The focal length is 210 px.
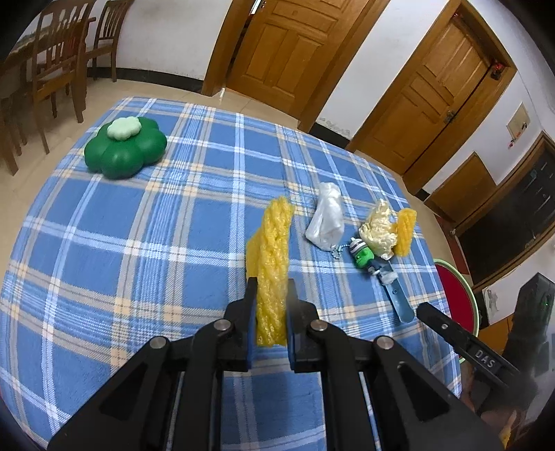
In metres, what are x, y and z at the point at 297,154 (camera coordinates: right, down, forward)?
(0.033, -0.111, 0.301)

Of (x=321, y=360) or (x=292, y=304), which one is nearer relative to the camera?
(x=321, y=360)

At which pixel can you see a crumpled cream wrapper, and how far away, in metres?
[378,229], 0.217 metres

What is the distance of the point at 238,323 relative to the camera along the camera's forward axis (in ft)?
0.245

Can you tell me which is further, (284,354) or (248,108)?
(248,108)

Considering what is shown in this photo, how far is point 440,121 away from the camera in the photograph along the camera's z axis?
1461 mm

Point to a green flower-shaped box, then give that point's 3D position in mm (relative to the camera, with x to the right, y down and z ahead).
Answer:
(126,149), at (-142, -76, 157)

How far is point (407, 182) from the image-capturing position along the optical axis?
6.513ft

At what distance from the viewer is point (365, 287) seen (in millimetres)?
206

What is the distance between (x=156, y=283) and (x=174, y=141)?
174 mm

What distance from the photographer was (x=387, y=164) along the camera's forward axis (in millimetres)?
2003

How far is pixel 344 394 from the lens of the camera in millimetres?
42

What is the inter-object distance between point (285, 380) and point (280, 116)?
6.229ft

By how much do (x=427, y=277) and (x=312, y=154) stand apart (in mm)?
271

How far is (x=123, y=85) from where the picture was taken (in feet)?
3.974

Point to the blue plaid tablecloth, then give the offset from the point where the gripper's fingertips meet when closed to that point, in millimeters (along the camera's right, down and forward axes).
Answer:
(155, 243), offset (-94, -24, 20)

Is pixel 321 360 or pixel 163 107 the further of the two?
pixel 163 107

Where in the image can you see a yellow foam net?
(273, 243)

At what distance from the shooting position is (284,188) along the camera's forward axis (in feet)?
0.800

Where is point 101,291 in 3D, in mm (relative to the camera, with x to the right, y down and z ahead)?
(-126, 45, 111)

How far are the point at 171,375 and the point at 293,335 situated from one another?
0.154ft

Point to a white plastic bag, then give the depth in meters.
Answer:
(326, 219), 0.204 meters
